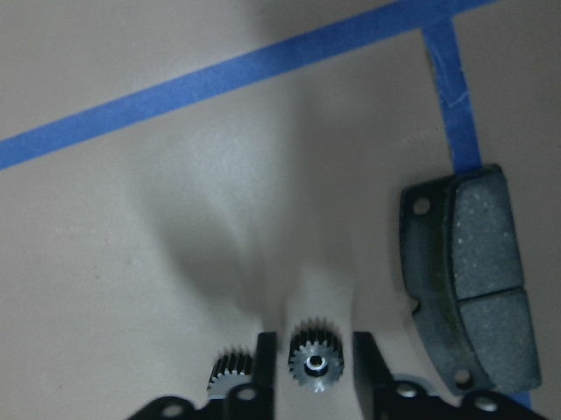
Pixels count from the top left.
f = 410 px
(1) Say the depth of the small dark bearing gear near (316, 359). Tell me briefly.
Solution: 6.2 inches from the camera.
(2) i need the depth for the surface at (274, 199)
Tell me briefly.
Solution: 6.0 inches.
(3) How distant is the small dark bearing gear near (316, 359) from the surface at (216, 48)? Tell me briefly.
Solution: ~4.7 inches
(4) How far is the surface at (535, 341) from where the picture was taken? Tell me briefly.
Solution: Roughly 5.9 inches.
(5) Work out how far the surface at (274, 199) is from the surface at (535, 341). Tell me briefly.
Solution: Approximately 4.3 inches.
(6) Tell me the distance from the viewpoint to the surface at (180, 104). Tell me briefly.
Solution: I'd say 5.7 inches.
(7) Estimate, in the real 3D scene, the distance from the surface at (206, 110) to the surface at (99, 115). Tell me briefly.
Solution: About 1.5 inches, straight-line.
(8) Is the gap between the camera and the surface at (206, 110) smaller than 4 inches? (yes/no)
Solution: No
